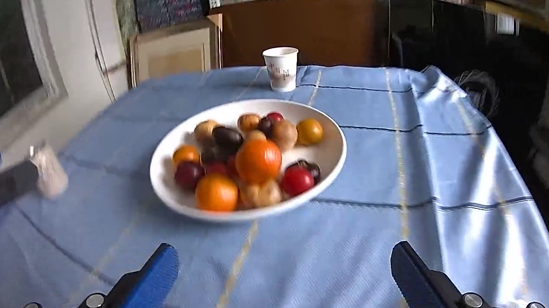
How far does the paper cup at column 280, row 60 lie from the point of view of this shot (m)?
Answer: 0.500 m
Tell me the distance between the paper cup at column 280, row 60 and the white bowl at column 328, row 153. (in m)
Answer: 0.263 m
I'm curious how wide the paper cup at column 280, row 60 is. (in m)
Answer: 0.060 m
